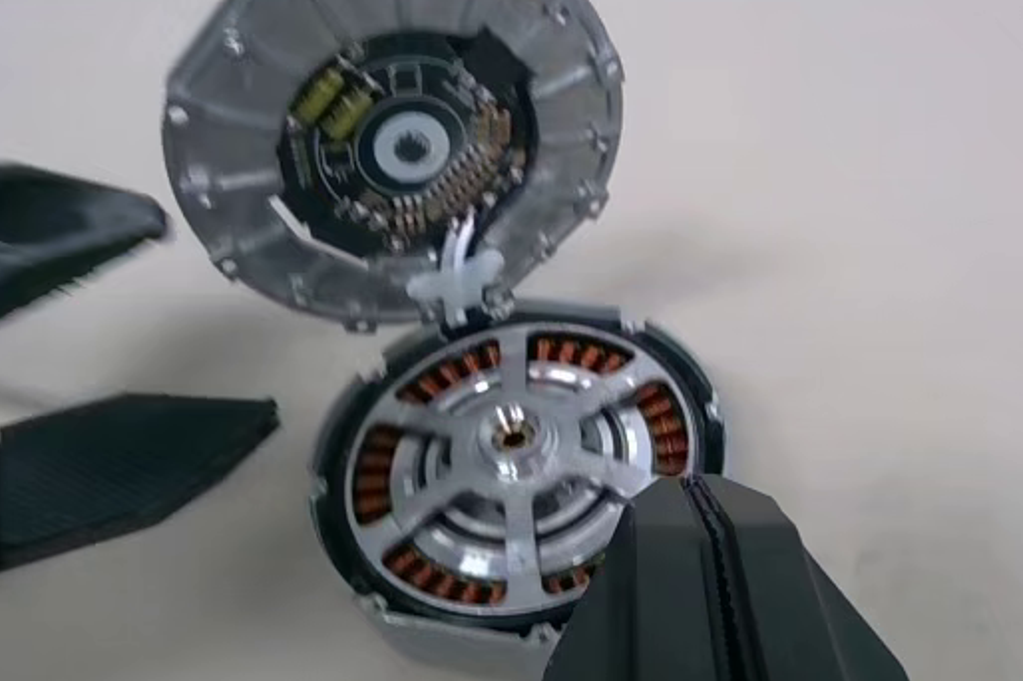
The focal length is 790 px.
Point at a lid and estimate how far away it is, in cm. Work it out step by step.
Position in the image: (395, 112)
Opposite edges: (164, 134), (617, 134)
Size in pixels = 617 - 164 = 453 px
True size ≈ 9.1 cm
Distance from the camera = focal length · true size / size in pixels = 790 · 9.1 / 453 = 15.9 cm
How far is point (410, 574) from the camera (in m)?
0.166
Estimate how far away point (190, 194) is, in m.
0.149
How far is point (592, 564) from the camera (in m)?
0.163
